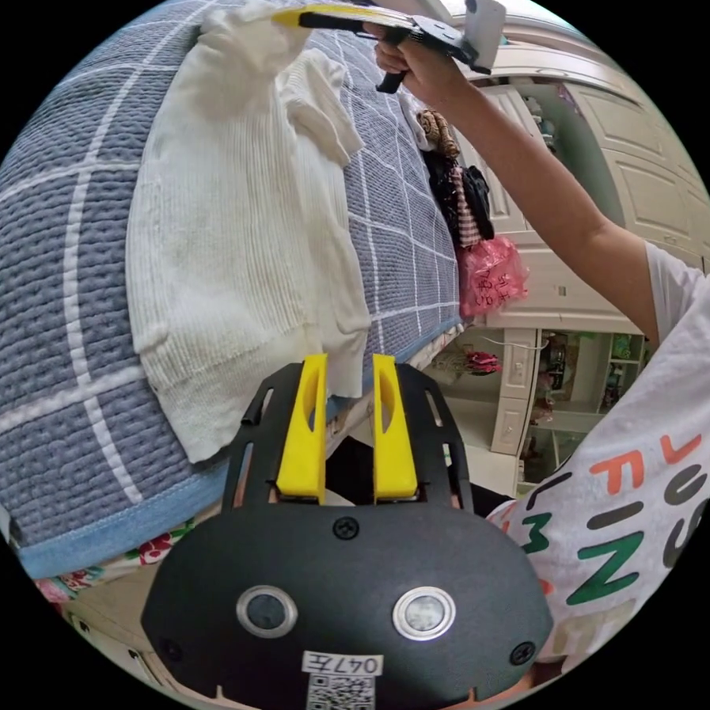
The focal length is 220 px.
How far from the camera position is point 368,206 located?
0.301 metres

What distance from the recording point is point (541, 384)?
3.641 feet

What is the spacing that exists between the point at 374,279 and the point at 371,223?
0.300 feet

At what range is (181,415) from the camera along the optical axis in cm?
11.6

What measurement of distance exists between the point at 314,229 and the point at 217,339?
140 mm

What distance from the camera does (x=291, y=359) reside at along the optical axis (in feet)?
0.569

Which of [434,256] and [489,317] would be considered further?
[489,317]

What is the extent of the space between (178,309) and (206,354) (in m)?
0.035

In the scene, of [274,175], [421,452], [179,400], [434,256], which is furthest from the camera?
[434,256]

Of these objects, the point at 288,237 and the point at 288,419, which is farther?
the point at 288,237

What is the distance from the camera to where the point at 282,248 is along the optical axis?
0.170 meters

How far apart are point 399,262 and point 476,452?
1347 millimetres

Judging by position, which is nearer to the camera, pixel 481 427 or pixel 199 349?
pixel 199 349

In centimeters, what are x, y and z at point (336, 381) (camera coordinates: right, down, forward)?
(-1.9, 2.8, 23.4)

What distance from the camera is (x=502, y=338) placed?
40.62 inches

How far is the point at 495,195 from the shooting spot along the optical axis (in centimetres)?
75.6

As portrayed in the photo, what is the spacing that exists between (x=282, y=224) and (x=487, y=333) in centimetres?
124.4

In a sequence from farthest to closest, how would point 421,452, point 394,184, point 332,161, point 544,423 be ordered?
point 544,423
point 394,184
point 332,161
point 421,452

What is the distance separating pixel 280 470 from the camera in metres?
0.065

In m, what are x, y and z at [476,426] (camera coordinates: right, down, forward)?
(0.894, 0.517, 1.436)

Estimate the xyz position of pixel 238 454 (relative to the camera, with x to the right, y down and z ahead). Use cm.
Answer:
(-4.2, 3.6, 6.8)

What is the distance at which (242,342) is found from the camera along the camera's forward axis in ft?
0.482

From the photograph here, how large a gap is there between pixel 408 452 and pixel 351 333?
0.542ft
